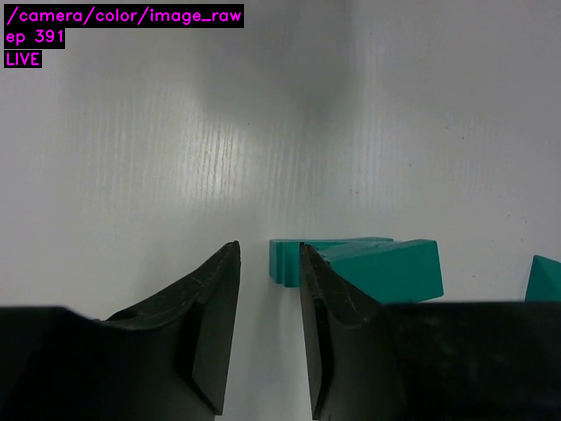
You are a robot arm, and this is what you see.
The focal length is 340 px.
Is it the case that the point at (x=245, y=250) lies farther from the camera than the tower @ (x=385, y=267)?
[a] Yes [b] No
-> [a]
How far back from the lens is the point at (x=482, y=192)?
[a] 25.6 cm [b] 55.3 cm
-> [a]
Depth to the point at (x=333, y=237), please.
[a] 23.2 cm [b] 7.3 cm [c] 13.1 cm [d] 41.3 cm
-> [a]
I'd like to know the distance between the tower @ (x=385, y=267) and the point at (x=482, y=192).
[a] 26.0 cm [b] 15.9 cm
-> [b]
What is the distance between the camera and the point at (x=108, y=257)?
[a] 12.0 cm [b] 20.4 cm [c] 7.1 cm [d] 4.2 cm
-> [b]
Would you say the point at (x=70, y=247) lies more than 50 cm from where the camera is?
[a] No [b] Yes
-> [a]
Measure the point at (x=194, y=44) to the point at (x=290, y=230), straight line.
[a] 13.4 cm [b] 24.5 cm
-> [a]
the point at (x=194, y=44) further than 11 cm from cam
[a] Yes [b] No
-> [a]
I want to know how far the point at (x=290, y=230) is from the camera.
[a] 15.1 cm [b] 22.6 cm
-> [b]
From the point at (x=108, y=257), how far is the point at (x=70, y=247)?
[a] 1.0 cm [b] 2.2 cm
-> [b]
